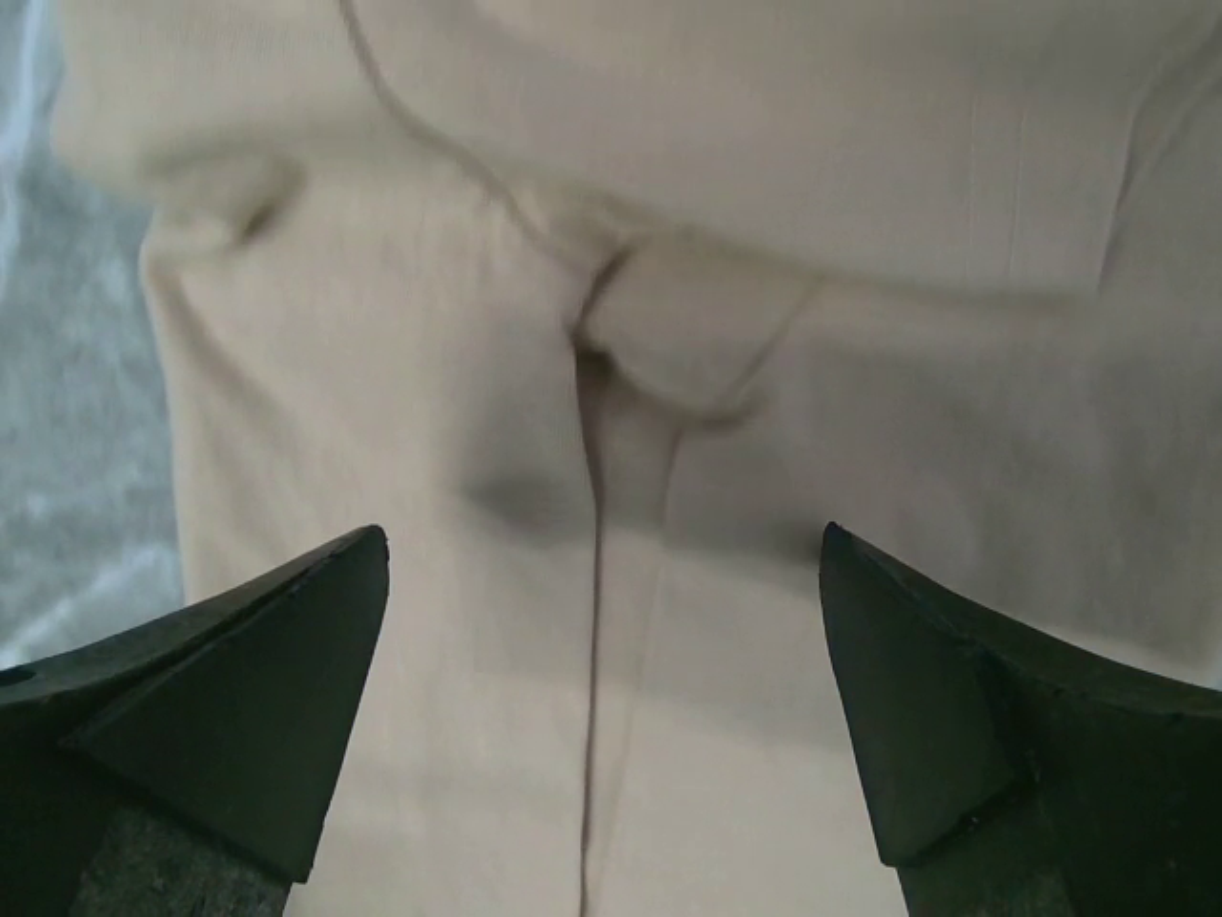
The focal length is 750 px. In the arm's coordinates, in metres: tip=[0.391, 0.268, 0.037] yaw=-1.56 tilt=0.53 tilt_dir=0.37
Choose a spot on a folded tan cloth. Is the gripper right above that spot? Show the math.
Folded tan cloth: pixel (611, 383)
Where the gripper would land: (619, 506)
Error right in the picture ≈ -0.002 m
Error up in the picture ≈ 0.029 m
Picture right, in the arm's axes = (cos(yaw), sin(yaw)) = (cos(-1.56), sin(-1.56)) = (0.011, -1.000)
Picture up, in the arm's axes = (-sin(yaw), cos(yaw)) = (1.000, 0.011)
Move = error right × picture right + error up × picture up = -0.002 × (0.011, -1.000) + 0.029 × (1.000, 0.011) = (0.029, 0.002) m
New position = tip + move = (0.391, 0.268) + (0.029, 0.002) = (0.420, 0.270) m
Distance to move = √(0.029² + 0.002²) = 0.029 m
Lined up (within 0.02 m)? 0.029 ≥ 0.02, so no
